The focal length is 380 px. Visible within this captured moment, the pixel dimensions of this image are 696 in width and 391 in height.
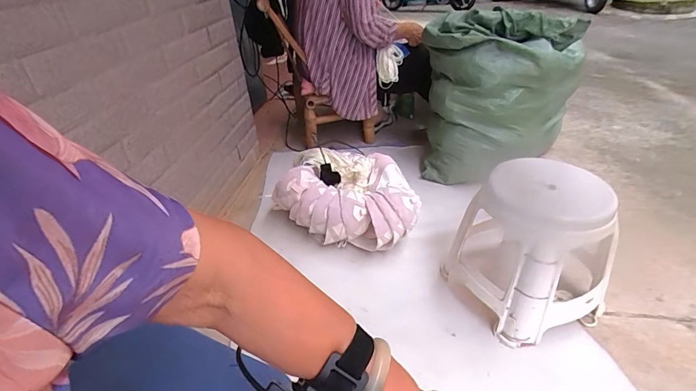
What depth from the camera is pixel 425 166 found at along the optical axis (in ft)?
4.581

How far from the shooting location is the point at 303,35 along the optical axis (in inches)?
53.23

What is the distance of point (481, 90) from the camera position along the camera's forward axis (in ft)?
3.803

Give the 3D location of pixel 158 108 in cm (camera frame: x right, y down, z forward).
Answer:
(-45.2, -20.7, 90.2)

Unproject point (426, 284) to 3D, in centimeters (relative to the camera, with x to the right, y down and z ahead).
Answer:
(20.2, 22.8, 97.3)

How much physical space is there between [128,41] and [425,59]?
983 mm

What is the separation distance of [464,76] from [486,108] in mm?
122

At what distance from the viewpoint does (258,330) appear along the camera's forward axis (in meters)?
0.281

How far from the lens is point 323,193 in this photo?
1.070m

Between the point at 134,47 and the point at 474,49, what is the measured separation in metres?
0.897

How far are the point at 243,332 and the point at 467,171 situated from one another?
3.887 feet

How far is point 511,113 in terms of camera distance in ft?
3.823

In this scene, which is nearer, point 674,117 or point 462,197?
point 462,197

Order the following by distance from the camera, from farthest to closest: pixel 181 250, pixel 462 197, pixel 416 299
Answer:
1. pixel 462 197
2. pixel 416 299
3. pixel 181 250

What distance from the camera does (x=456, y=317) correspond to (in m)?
0.892

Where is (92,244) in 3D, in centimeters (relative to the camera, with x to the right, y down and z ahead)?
(-12.2, 2.3, 18.1)

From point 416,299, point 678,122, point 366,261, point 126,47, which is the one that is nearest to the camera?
point 126,47

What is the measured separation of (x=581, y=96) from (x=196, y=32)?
1.914 metres

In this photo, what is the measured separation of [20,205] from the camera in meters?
0.156

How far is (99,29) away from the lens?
0.718 metres

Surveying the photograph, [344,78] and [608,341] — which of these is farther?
[344,78]

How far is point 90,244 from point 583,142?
1802 mm

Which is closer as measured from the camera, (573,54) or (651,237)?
(651,237)
